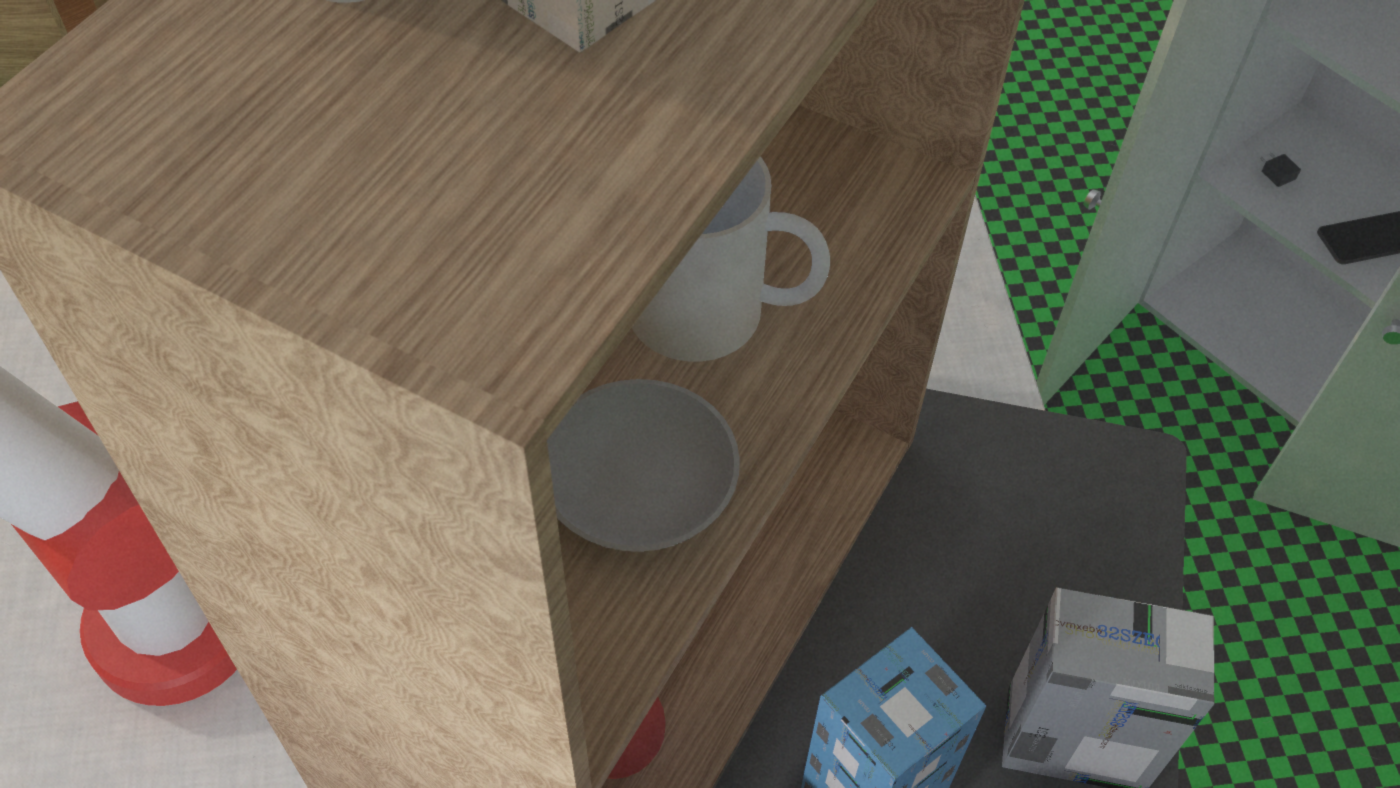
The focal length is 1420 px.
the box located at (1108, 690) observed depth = 35.2 in
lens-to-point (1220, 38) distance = 70.3 in
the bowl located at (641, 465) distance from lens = 30.6 in
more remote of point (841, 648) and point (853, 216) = point (841, 648)
